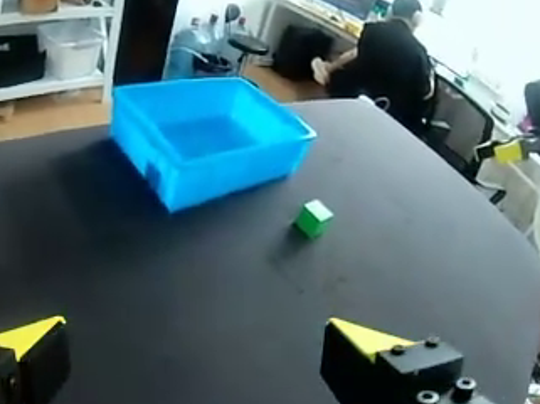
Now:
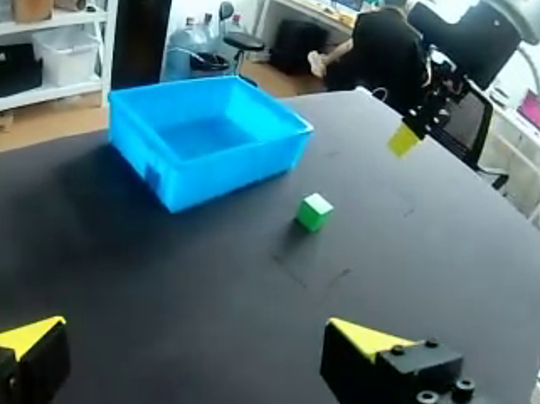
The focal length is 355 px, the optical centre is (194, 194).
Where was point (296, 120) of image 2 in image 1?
[299, 125]
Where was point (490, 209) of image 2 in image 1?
[487, 222]
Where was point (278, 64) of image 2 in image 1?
[280, 69]
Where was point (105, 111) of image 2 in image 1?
[106, 107]
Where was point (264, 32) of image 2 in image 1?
[269, 36]
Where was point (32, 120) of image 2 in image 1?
[33, 112]
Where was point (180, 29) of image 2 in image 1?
[186, 28]
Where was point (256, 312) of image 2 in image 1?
[253, 316]
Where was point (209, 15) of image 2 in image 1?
[215, 17]
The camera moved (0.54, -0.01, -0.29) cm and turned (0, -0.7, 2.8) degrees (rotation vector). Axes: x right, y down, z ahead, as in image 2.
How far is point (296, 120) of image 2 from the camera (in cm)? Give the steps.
Same point in image 1: (299, 125)
Lens distortion: small
With the camera's turn undone = (299, 125) rotated by (0, 0.7, -2.8) degrees = (300, 120)
Parallax in x = 300 - 296 = 4 px, too small to triangulate
Depth ~ 47.0 cm
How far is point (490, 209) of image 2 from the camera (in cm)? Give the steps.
Same point in image 1: (487, 222)
Lens distortion: too large to triangulate
Depth ~ 55.6 cm
